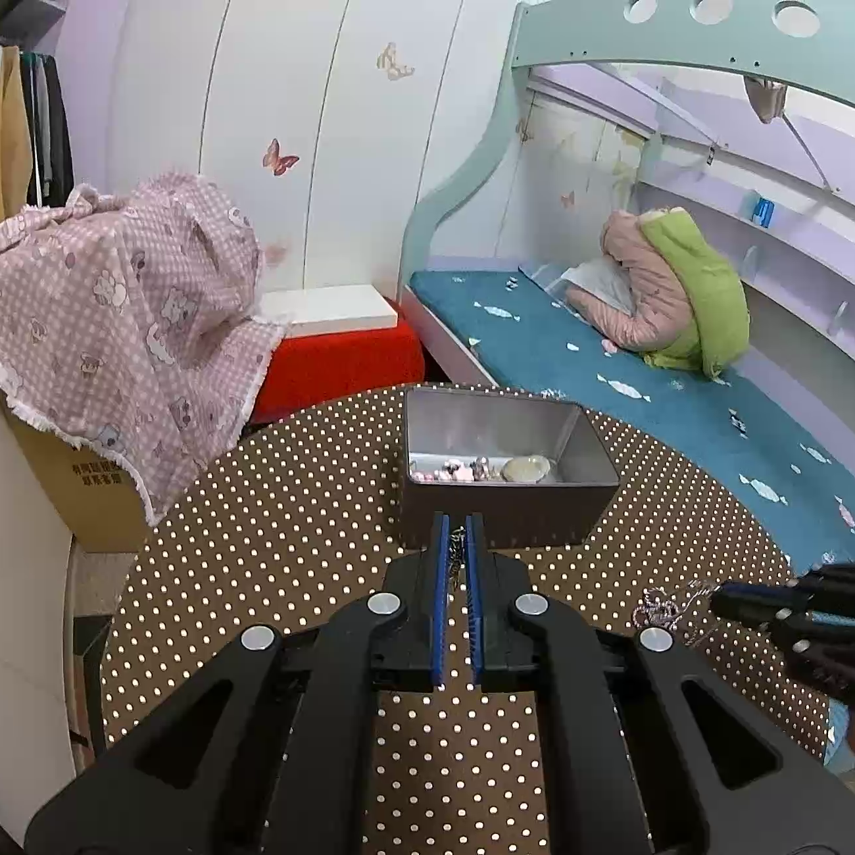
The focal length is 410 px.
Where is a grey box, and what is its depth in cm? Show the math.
Position in the image: (446, 423)
Edge pixels: (507, 547), (512, 394)
Size in the image = √((512 - 507)² + (547 - 394)²) = 153 px
True size ≈ 11.5 cm
Depth = focal length × true size / size in the image = 410 × 11.5 / 153 = 30.8 cm
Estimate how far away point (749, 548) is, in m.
0.306
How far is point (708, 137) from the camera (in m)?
1.142
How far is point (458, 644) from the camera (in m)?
0.216
